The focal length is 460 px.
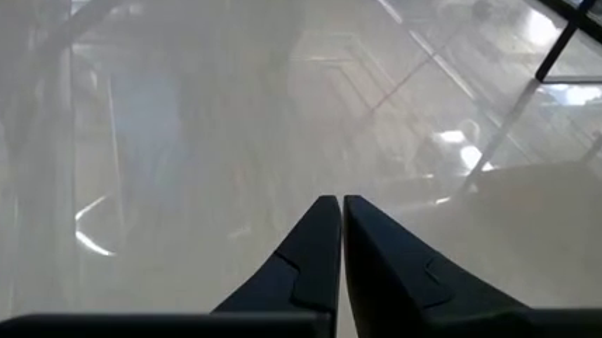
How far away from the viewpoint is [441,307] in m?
0.06

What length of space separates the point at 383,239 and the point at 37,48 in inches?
12.07

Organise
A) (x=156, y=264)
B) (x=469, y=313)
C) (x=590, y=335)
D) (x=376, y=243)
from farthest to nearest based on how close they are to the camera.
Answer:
(x=156, y=264)
(x=376, y=243)
(x=469, y=313)
(x=590, y=335)

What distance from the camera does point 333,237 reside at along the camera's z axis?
3.27 inches

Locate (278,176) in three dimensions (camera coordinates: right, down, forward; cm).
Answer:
(-1.3, 0.4, 26.7)

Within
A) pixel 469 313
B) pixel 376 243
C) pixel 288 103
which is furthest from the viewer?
pixel 288 103

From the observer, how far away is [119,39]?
0.33m

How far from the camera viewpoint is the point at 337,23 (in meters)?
0.43

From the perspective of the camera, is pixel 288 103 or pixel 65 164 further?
pixel 288 103

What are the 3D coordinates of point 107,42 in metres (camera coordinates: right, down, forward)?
(-0.138, -0.090, 0.325)

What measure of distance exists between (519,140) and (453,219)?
128 mm

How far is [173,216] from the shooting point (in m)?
0.23

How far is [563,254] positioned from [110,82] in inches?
11.88

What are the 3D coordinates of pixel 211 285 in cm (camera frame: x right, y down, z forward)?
(-4.0, 5.2, 20.8)

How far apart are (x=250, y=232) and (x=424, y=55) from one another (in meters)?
0.28

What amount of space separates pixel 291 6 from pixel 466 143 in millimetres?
215

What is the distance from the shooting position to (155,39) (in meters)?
0.34

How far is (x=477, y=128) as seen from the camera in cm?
35.6

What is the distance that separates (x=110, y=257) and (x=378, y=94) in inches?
9.10

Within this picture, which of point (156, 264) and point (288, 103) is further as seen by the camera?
point (288, 103)

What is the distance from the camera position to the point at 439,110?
36.2cm

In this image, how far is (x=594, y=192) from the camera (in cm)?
33.0

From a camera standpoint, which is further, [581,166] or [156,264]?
[581,166]
